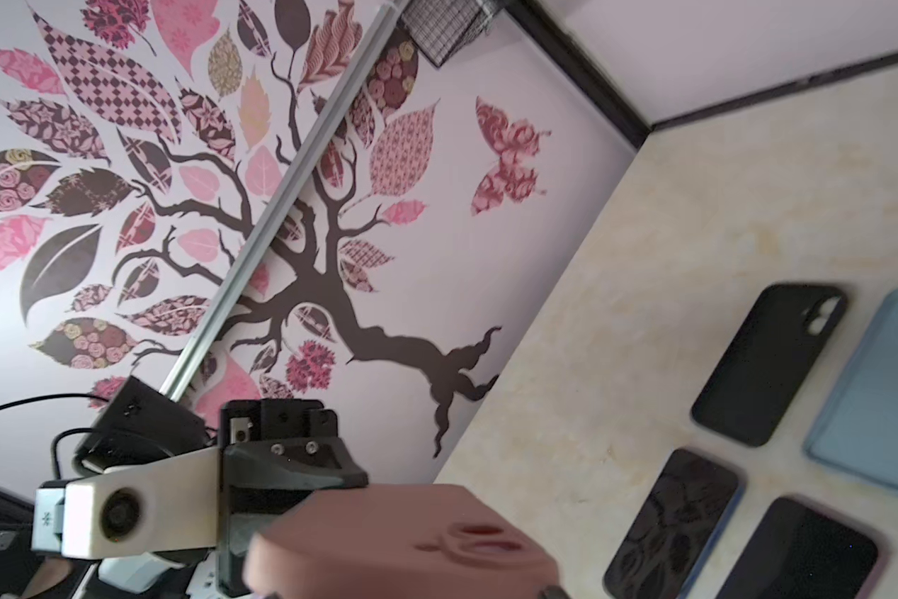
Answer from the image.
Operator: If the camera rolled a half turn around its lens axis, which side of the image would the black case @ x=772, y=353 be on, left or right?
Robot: left
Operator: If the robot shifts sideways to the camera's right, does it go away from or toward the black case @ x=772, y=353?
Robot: toward
